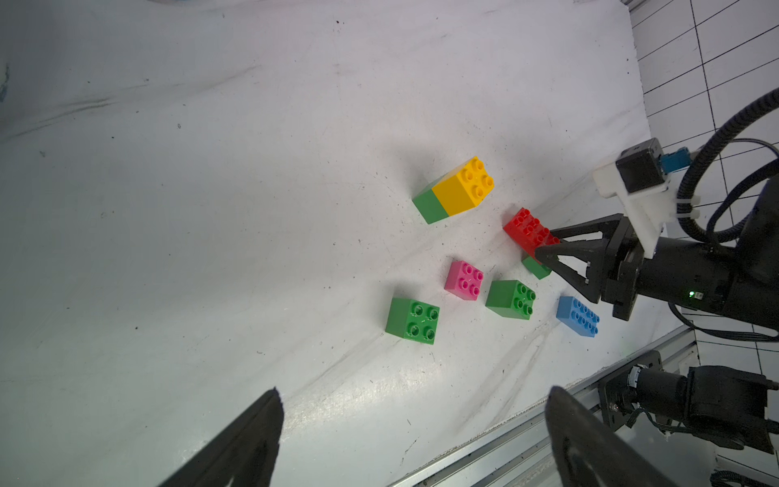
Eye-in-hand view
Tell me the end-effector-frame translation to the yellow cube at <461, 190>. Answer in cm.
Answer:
The gripper should go 5.0 cm to the right, 2.2 cm up and 16.5 cm forward.
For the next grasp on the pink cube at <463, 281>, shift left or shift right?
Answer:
Right, judging by the image.
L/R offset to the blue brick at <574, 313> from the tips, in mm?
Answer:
Looks like 232 mm to the right.
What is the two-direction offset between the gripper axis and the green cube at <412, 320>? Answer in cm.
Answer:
To center the green cube at <412, 320> on the tool axis, the gripper moves 0.8 cm to the right and 7.1 cm down.
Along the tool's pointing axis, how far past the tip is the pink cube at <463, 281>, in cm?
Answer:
Something like 17.7 cm.
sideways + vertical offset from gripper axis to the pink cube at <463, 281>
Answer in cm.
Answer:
The sideways and vertical offset from the gripper's axis to the pink cube at <463, 281> is 6.4 cm to the right and 7.4 cm down.
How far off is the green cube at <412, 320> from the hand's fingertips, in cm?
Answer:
Around 13.9 cm, I'd say.
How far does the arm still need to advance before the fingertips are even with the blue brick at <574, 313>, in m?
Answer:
0.229 m or so.
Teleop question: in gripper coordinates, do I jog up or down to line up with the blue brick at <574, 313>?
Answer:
In the end effector's frame, pointing straight at the blue brick at <574, 313> requires the gripper to move down.
